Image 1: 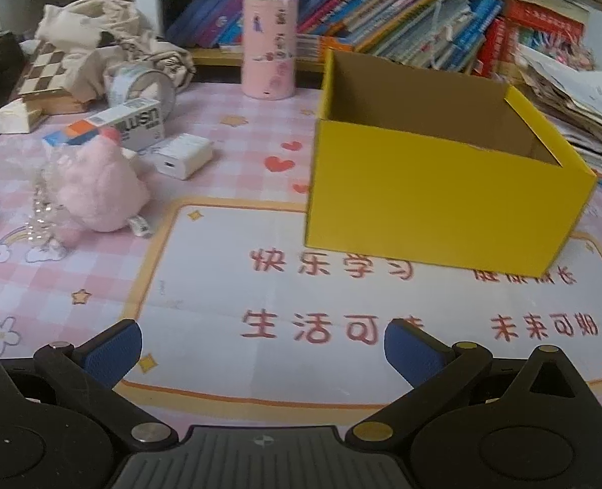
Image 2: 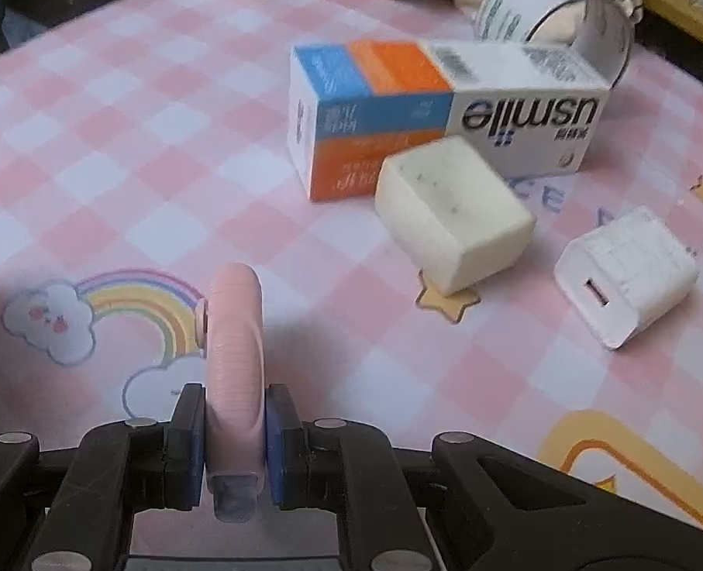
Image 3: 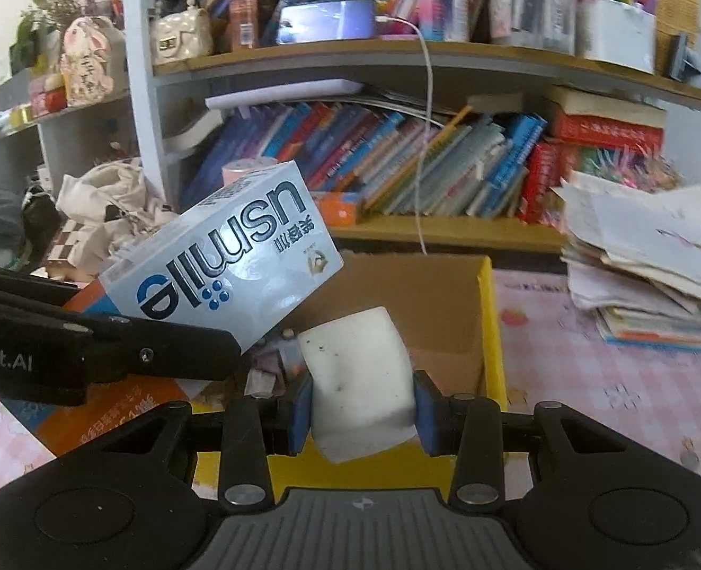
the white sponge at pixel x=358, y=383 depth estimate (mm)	138
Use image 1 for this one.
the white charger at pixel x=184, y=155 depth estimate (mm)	379
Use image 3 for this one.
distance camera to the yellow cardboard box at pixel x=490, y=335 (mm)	275
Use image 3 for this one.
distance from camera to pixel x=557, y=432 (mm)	71
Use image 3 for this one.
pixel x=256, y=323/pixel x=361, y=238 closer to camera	pixel x=256, y=323
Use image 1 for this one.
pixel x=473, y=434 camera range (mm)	55
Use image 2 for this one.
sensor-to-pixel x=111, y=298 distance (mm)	205
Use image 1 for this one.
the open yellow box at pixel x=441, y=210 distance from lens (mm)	279
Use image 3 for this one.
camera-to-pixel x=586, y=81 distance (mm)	510
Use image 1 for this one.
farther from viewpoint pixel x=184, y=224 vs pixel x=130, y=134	pixel x=130, y=134
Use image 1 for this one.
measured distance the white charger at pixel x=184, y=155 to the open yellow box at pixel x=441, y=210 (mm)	261
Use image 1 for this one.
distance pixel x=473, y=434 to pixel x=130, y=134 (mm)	454
